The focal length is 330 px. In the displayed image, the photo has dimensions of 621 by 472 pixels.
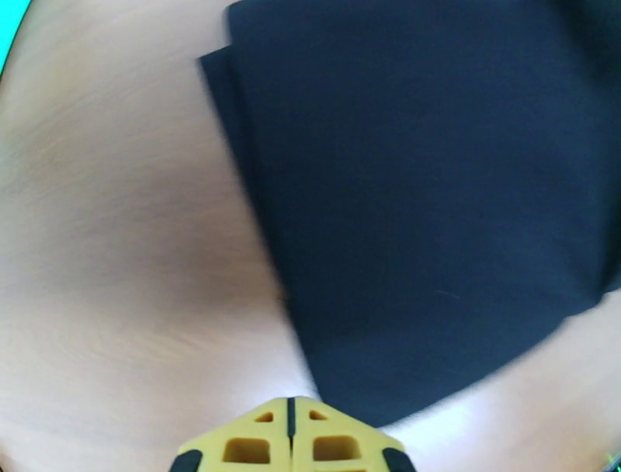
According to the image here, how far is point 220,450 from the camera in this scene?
0.198 feet

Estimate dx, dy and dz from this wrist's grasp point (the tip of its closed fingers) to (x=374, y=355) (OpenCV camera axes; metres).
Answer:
(0.036, 0.007, 0.063)

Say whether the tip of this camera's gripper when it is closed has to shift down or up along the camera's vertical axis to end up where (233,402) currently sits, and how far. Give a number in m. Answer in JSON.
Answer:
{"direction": "down", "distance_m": 0.035}

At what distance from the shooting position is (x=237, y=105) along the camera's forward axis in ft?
0.52

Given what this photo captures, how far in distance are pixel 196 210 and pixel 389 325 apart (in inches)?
4.38

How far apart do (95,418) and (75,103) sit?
0.21 metres

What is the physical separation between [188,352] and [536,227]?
0.681 feet

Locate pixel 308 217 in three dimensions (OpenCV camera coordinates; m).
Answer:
(0.005, -0.012, 0.156)

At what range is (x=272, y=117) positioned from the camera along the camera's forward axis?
15.6 centimetres

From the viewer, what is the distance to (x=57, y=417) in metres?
0.16

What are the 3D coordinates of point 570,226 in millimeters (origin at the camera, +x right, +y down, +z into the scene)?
(174, -11, 149)

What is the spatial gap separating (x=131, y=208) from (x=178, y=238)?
0.03m

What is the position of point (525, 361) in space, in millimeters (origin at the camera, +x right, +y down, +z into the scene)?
(140, 72, 151)

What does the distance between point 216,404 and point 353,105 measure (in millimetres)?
172

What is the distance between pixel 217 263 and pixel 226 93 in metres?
0.09

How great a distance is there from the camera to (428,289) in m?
0.15

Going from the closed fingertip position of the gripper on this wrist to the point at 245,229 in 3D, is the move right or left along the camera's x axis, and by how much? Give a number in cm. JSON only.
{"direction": "left", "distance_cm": 2.8}

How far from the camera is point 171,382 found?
0.515ft

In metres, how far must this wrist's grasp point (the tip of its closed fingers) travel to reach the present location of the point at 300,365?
0.07

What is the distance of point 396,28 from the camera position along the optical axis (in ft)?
0.51

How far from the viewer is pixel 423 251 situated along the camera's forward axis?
0.15 meters

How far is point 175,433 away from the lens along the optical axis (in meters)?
0.16
